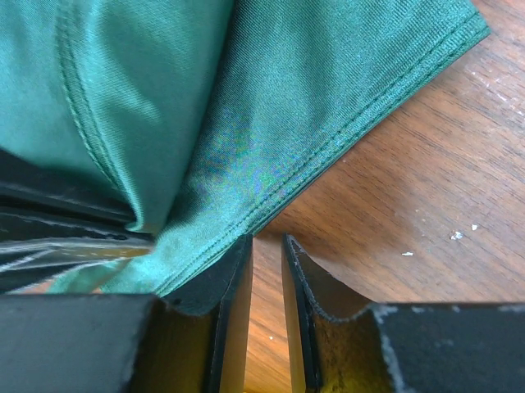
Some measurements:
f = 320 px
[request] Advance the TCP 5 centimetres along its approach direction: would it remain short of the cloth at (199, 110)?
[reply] no
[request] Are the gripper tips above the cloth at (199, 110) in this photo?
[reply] no
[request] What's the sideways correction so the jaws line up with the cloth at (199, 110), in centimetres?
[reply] left by 2.5 centimetres
